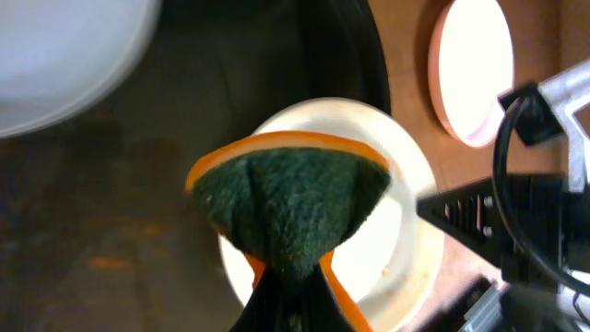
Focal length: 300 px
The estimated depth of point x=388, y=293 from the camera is 28cm.
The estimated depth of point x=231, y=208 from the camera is 8cm.
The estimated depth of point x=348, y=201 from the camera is 8cm.
